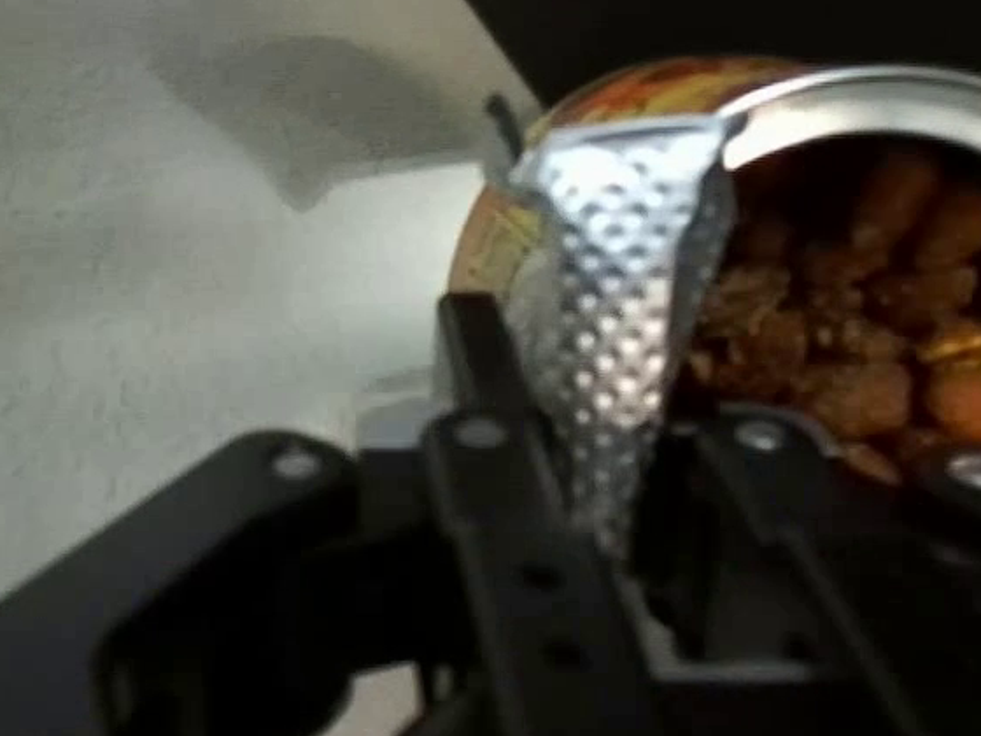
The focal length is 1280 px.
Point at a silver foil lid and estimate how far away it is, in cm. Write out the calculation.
Position in the image: (629, 188)
Edges: (621, 123), (630, 529)
Size in the image = sqrt((630 - 621)^2 + (529 - 123)^2) = 406 px
Real size ≈ 4.6 cm
Depth = focal length * real size / size in the image = 1280 * 4.6 / 406 = 14.5 cm
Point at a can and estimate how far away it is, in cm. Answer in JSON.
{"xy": [794, 104], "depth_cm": 15.7}
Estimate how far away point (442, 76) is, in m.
0.464
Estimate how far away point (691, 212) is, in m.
0.142
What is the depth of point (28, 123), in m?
0.393
